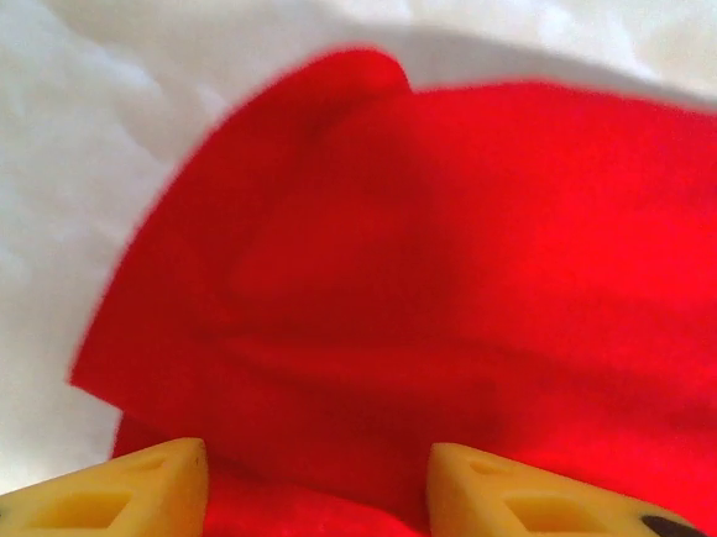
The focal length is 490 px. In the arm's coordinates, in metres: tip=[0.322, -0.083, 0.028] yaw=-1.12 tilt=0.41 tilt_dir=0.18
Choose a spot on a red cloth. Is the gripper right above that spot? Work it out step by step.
Red cloth: at (383, 270)
Spot straight below the gripper: (310, 441)
Gap right in the picture ≈ 0.015 m
Gap up in the picture ≈ 0.037 m
Picture right, in the arm's axes = (cos(yaw), sin(yaw)) = (cos(-1.12), sin(-1.12)) = (0.436, -0.900)
Picture up, in the arm's axes = (-sin(yaw), cos(yaw)) = (0.900, 0.436)
Move = gap right × picture right + gap up × picture up = 0.015 × (0.436, -0.900) + 0.037 × (0.900, 0.436) = (0.040, 0.003) m
Target = tip + move = (0.322, -0.083) + (0.040, 0.003) = (0.362, -0.080) m
Distance to move = √(0.040² + 0.003²) = 0.040 m
Lined up (within 0.02 m)? 0.040 ≥ 0.02, so no
